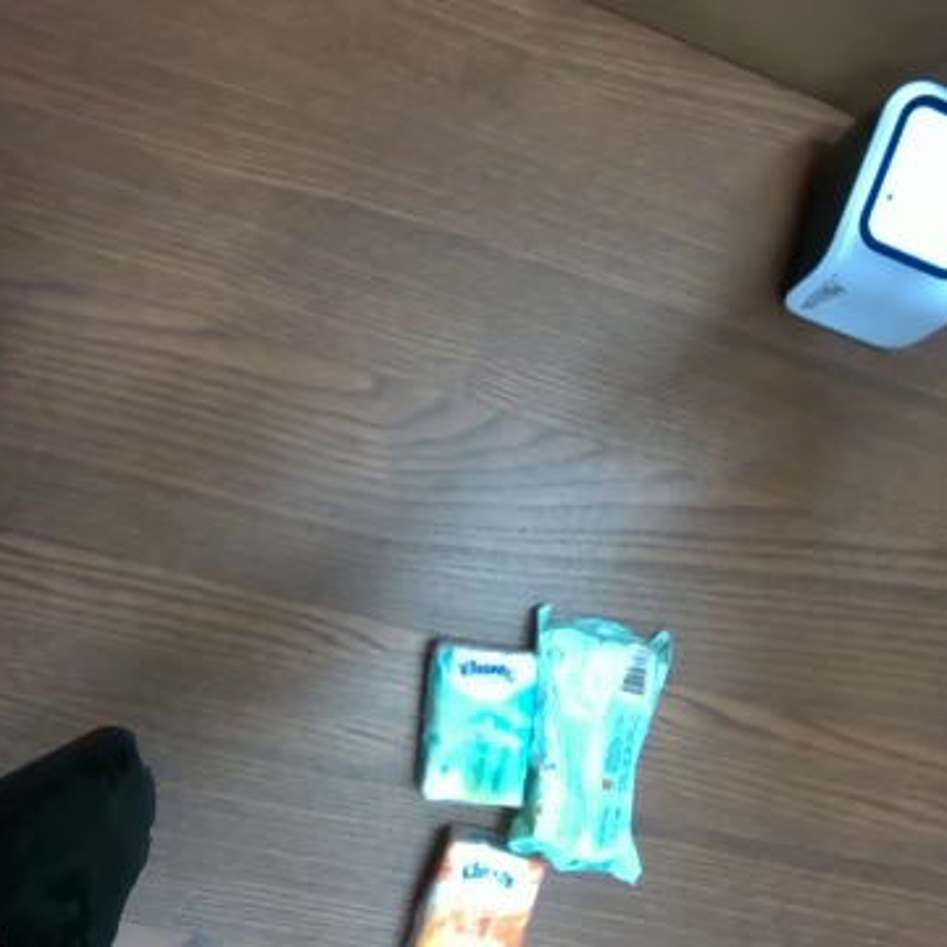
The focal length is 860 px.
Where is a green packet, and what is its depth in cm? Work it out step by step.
Pixel: (603, 669)
Endpoints: (571, 869), (606, 621)
Apparent size = √((606 − 571)² + (869 − 621)²) = 250 px
Actual size ≈ 12.3 cm
Distance = focal length × actual size / apparent size = 860 × 12.3 / 250 = 42.3 cm
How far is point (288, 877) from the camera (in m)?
0.41
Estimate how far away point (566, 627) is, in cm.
44.7
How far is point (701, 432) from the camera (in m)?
0.49
